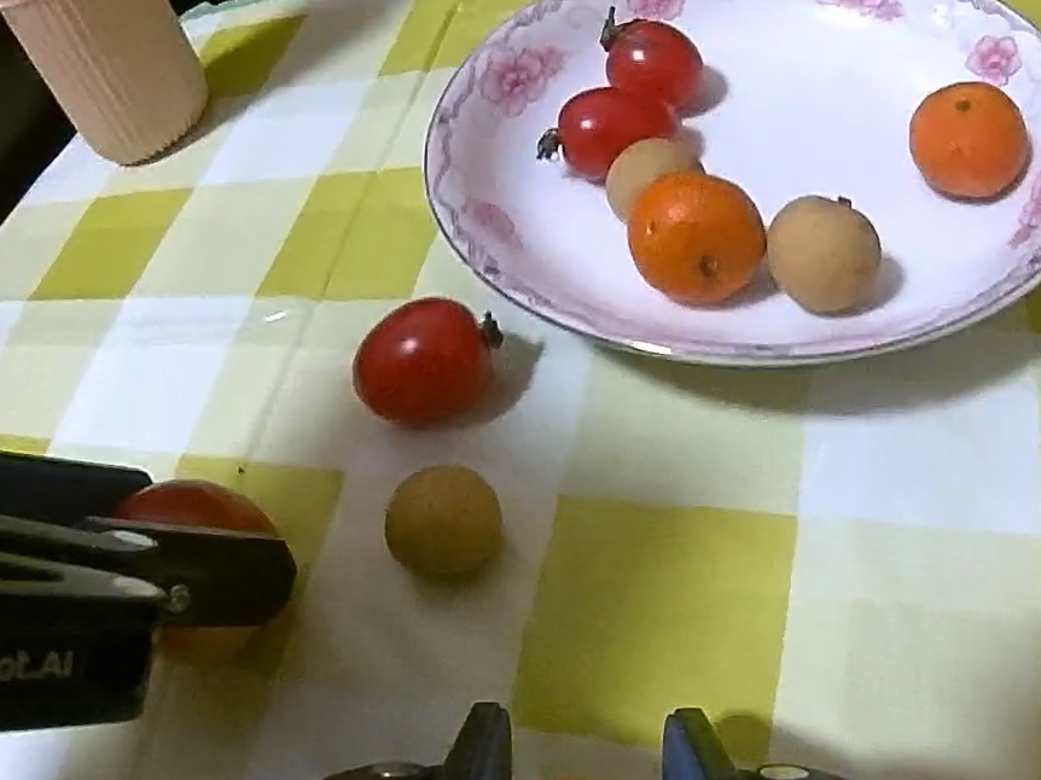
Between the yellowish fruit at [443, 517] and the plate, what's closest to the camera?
the yellowish fruit

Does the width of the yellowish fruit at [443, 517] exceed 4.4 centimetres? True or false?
false

